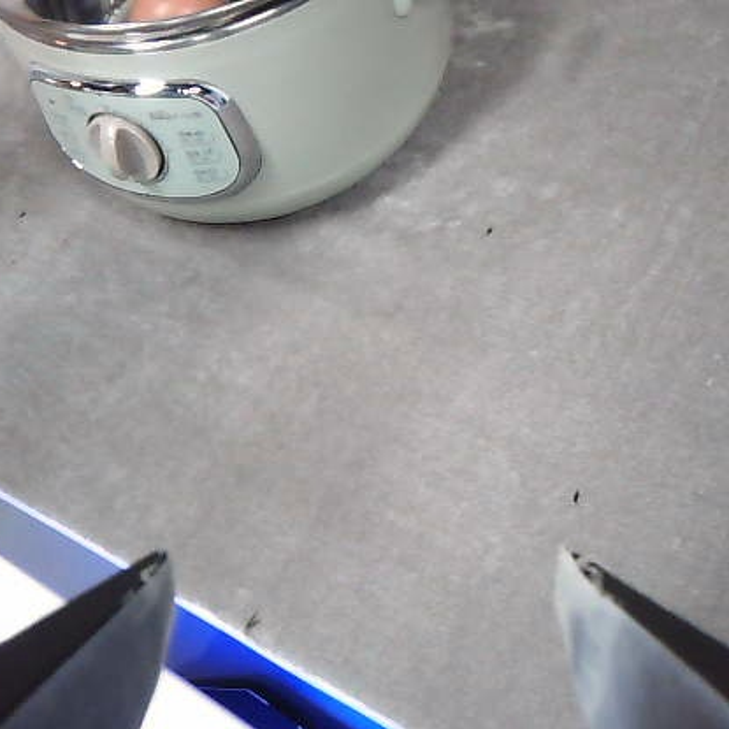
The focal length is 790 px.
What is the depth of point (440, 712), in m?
0.334
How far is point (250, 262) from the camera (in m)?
0.459
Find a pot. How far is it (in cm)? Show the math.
Location: (315, 106)
Edges: (43, 112), (424, 112)
Apparent size = 424 - 43 = 381 px
Physical size ≈ 20.2 cm
Distance from the camera = focal length · physical size / apparent size = 790 · 20.2 / 381 = 41.9 cm
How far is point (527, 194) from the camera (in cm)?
44.8
